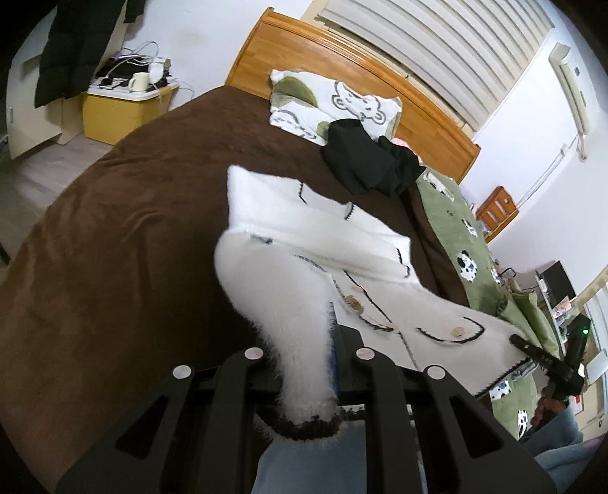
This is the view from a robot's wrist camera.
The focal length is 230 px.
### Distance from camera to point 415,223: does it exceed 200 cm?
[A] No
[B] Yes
[A] No

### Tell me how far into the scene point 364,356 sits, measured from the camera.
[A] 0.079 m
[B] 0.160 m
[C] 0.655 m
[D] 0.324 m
[A] 0.079 m

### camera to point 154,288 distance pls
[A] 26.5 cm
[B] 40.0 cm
[A] 26.5 cm

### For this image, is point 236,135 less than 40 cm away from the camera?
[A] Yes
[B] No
[B] No

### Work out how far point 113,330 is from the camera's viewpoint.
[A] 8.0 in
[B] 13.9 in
[A] 8.0 in

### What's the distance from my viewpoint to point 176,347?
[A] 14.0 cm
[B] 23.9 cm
[B] 23.9 cm

